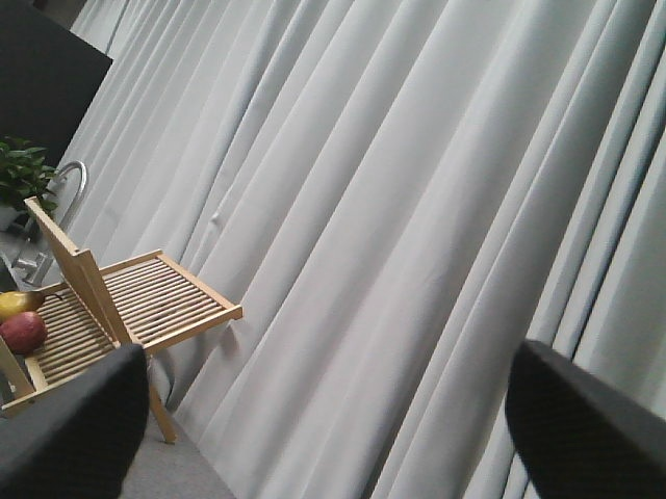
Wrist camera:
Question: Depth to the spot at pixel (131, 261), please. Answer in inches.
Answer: 49.4

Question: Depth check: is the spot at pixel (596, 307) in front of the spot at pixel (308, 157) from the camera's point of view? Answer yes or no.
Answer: Yes

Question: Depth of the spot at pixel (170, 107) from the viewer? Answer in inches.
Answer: 72.0

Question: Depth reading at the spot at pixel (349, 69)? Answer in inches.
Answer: 44.0

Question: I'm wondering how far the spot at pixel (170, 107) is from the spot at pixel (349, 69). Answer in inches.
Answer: 37.4

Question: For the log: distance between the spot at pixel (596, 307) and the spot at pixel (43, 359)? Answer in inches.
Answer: 34.4

